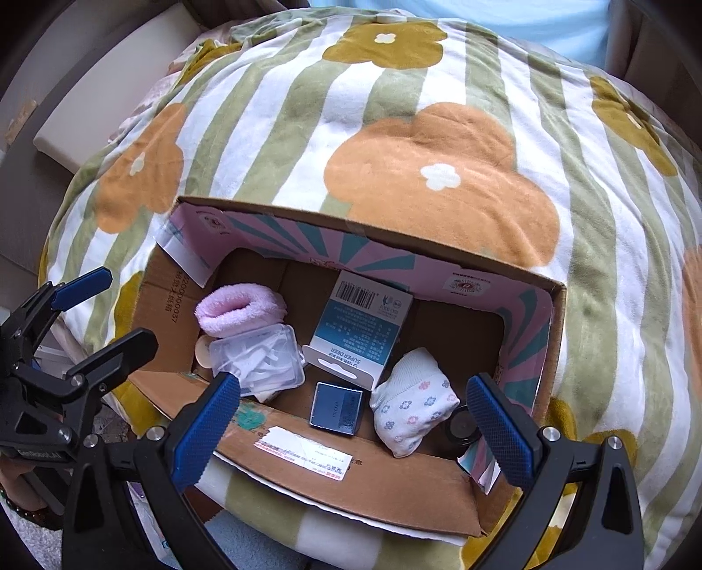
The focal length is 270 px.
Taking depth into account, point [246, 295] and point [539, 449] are 23.0cm apart.
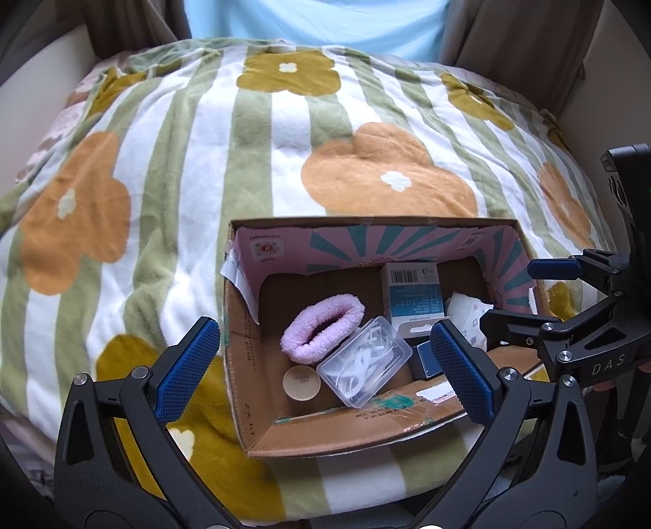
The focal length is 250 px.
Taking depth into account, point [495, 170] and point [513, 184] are 4.7cm apart.
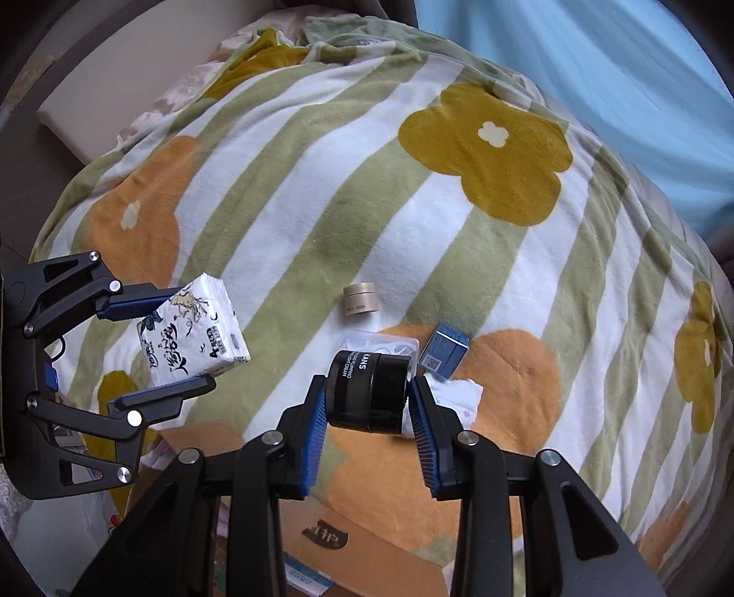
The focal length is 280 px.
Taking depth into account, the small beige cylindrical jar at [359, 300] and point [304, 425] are 20.1cm apart.
